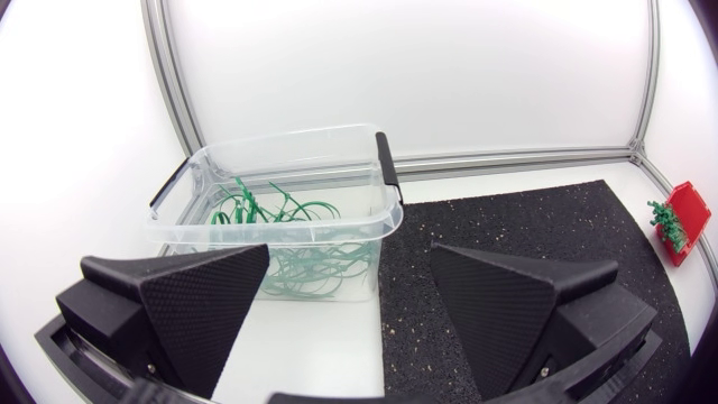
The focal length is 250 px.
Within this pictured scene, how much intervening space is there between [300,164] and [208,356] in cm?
49.3

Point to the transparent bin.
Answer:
[281,137]

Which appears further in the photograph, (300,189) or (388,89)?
(300,189)

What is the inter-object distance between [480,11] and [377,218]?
431 mm

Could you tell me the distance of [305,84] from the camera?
44.2cm

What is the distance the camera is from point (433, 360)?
222 mm

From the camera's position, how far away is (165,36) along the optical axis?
32.3 cm

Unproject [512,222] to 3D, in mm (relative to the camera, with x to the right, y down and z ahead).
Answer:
(280, 68, 367)

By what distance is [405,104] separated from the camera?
18.30 inches

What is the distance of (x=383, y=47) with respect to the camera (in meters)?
0.399

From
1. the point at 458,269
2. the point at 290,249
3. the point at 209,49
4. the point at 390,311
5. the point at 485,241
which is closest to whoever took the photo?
the point at 458,269

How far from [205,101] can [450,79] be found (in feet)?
1.613

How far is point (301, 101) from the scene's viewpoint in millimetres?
462

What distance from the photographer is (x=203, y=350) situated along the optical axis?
6.1 centimetres

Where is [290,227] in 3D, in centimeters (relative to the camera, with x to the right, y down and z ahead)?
(-4.6, 3.5, 19.7)

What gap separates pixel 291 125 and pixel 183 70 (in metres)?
0.264

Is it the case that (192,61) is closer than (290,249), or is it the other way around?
(290,249)

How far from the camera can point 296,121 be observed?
0.487 meters
